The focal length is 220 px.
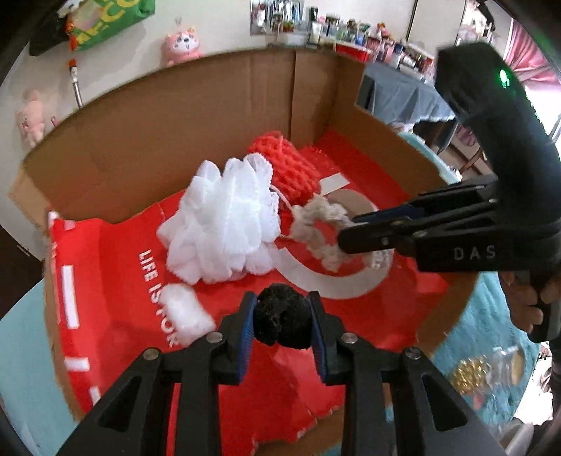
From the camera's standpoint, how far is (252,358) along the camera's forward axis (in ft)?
0.466

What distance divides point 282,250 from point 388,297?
0.348 feet

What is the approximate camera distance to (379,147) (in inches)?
8.31

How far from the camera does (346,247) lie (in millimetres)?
146

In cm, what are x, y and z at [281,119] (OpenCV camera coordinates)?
(0.0, -14.0, 21.5)

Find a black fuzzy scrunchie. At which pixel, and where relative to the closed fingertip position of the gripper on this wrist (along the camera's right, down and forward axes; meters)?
(282, 321), offset (0.001, 0.004, -0.029)

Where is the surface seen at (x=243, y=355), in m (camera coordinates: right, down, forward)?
(-0.014, 0.043, 0.074)

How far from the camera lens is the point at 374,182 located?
0.770 ft

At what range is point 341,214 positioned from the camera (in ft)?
0.516

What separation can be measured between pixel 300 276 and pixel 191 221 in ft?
0.318

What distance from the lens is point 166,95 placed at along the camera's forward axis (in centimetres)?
12.8

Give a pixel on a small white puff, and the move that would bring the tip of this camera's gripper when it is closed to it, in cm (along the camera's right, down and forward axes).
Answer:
[188,314], offset (-6.6, 1.6, 0.8)

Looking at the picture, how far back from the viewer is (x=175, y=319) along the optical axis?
0.135 meters

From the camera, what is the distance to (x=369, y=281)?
181 millimetres

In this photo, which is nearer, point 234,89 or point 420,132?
point 234,89

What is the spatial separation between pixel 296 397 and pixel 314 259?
0.116m

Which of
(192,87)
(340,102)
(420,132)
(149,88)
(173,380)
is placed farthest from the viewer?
(420,132)

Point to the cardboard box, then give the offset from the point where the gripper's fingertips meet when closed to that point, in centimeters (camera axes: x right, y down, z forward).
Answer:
[168,126], offset (-10.0, -13.9, 2.2)

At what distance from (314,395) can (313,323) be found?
82 millimetres

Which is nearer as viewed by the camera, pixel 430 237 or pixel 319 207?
pixel 430 237
